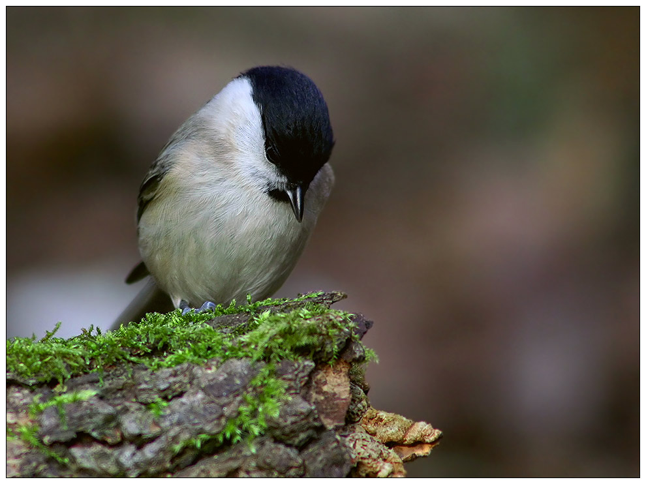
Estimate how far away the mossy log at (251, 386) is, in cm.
211.1
